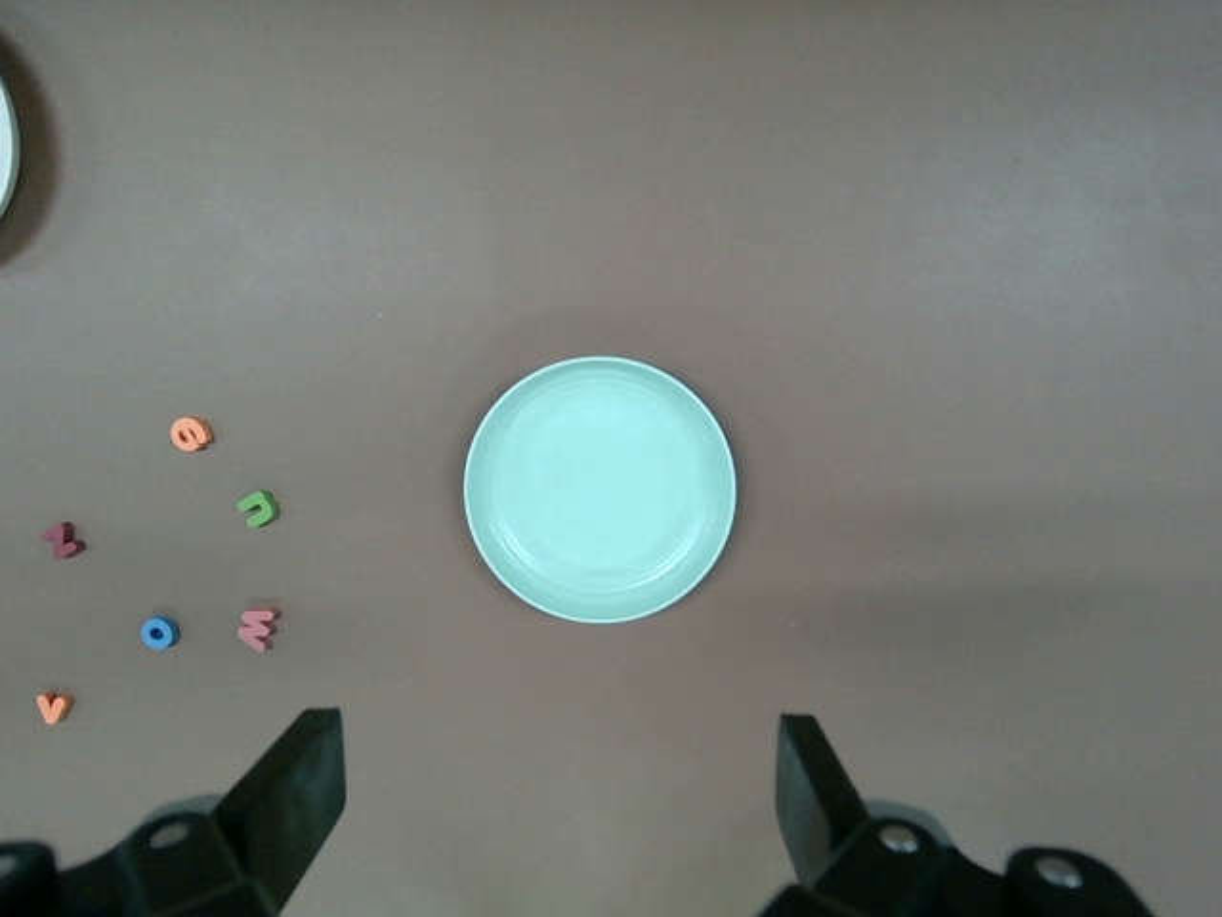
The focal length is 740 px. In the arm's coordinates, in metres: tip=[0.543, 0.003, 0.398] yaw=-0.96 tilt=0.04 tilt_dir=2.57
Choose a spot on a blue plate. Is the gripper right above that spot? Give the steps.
Blue plate: pixel (600, 467)
Going straight down, the gripper lands at: (614, 472)
Gap right in the picture ≈ -0.011 m
Gap up in the picture ≈ 0.004 m
Picture right, in the arm's axes = (cos(yaw), sin(yaw)) = (cos(-0.96), sin(-0.96)) = (0.574, -0.819)
Picture up, in the arm's axes = (-sin(yaw), cos(yaw)) = (0.819, 0.574)
Move = gap right · picture right + gap up · picture up = -0.011 · (0.574, -0.819) + 0.004 · (0.819, 0.574) = (-0.003, 0.011) m
Target = tip + move = (0.543, 0.003) + (-0.003, 0.011) = (0.540, 0.014) m
Length of the move = √((-0.003)² + 0.011²) = 0.011 m
Lined up (within 0.02 m)? 0.011 < 0.02, so yes
